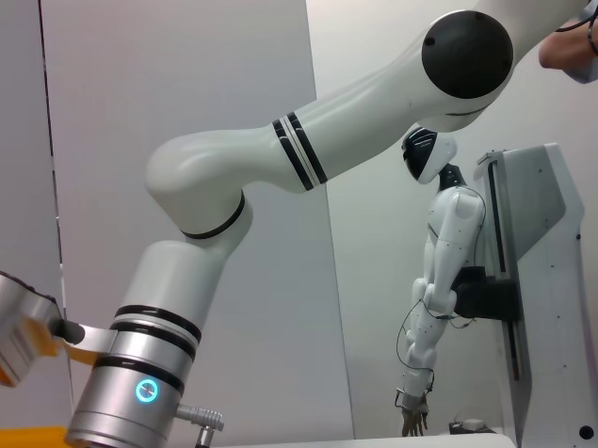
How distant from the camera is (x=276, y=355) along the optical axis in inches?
31.93

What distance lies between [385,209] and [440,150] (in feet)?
2.121

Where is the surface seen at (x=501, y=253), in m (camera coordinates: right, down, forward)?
(0.697, 0.103, 1.997)

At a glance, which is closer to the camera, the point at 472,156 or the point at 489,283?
the point at 489,283

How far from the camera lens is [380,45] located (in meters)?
2.810

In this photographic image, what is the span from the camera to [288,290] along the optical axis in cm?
81.4

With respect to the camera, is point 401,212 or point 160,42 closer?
point 160,42

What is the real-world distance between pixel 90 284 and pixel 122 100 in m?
0.277

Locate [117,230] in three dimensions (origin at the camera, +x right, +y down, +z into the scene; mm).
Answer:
(-268, 9, 847)

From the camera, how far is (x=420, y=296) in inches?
85.28

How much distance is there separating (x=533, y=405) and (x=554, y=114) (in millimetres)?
1388

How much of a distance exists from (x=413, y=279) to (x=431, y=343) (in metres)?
0.707

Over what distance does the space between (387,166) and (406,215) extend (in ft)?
0.822

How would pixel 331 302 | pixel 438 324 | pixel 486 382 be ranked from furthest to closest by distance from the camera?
pixel 486 382, pixel 438 324, pixel 331 302

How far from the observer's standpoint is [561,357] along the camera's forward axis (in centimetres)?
190.5

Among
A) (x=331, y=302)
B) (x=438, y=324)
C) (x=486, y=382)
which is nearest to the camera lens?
(x=331, y=302)

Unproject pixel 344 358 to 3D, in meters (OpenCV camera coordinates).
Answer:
(0.063, 0.188, 0.803)

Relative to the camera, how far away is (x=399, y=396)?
80.84 inches

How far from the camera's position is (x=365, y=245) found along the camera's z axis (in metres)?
2.629

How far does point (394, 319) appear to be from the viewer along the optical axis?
257.9 centimetres

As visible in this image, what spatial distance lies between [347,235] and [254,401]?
1860 mm

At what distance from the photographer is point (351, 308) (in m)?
2.600

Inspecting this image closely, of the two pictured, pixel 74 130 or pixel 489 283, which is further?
pixel 489 283
